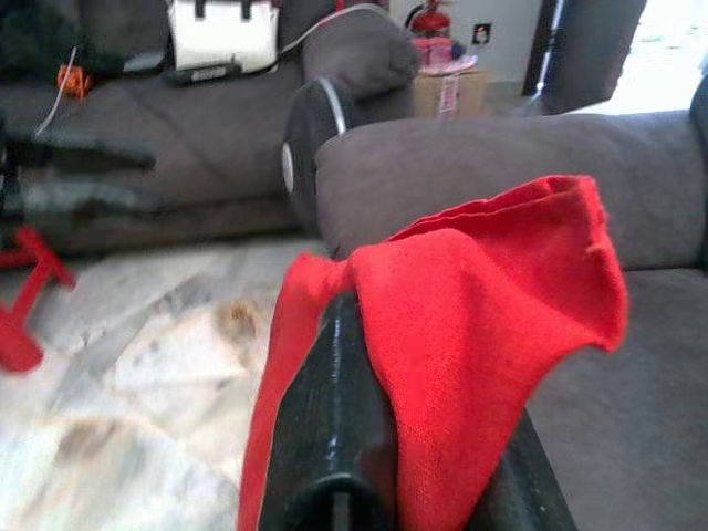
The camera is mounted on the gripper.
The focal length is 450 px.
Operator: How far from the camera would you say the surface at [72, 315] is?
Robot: ~45.5 in
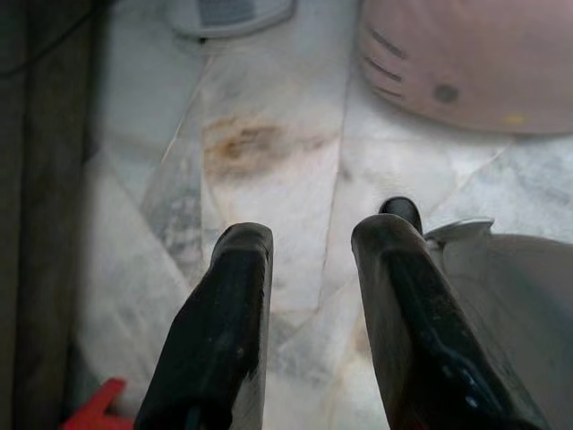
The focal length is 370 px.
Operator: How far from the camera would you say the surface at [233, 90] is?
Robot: ~25.4 in
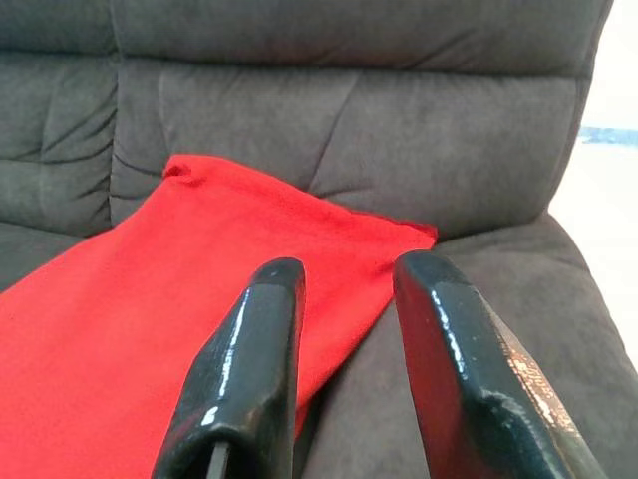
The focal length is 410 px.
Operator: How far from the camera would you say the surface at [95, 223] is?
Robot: ~28.5 in
